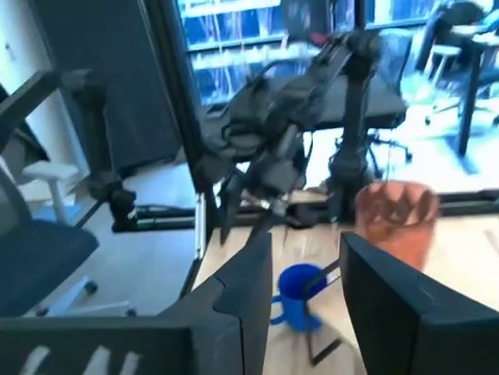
Q1. What is the depth gap between the gripper fingertips and the orange tumbler, along the approach direction only (cm)? Leave out the unit.
A1. 26.9

Q2. Lateral offset, tool tip to the orange tumbler (cm)? Leave out the unit. Use signs: + is right.
A2. 12.9

